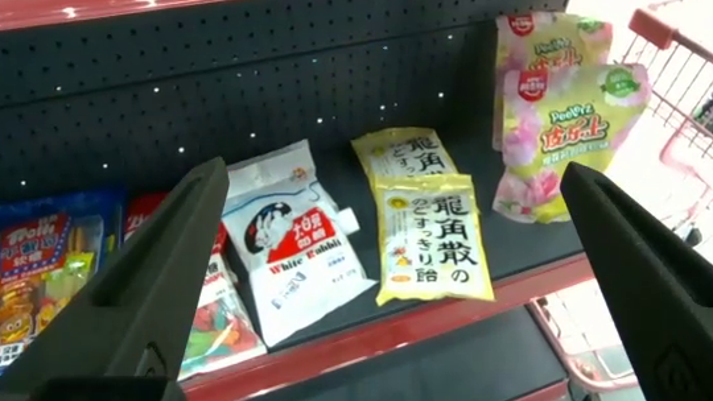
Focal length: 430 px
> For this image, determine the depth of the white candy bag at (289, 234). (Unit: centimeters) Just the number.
50.8
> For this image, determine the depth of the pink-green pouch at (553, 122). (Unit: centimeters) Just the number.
48.5
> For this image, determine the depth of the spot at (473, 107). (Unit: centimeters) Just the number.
69.4
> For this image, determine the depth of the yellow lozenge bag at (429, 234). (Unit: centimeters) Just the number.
53.0
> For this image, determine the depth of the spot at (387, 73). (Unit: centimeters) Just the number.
60.5
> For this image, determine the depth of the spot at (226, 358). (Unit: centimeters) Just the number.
44.9
